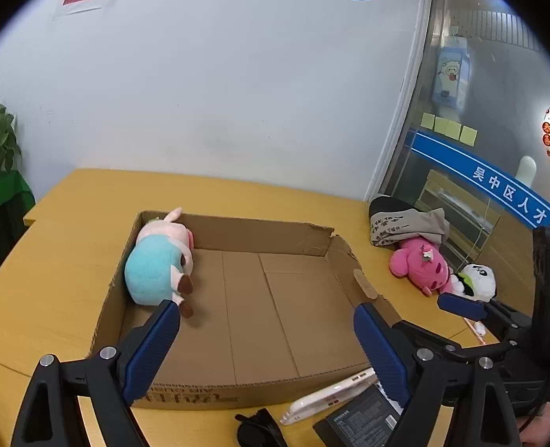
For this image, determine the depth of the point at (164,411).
Roughly 19.9 centimetres
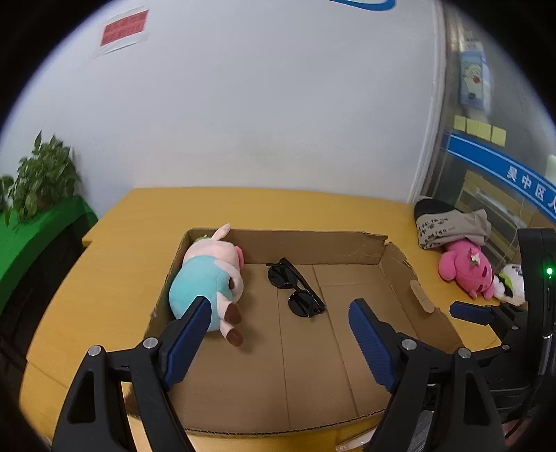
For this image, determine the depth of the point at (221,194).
Roughly 70.3 centimetres
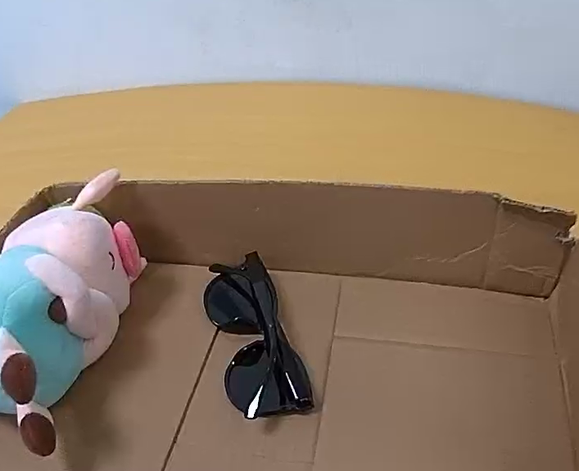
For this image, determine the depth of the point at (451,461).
Roughly 27.2 centimetres
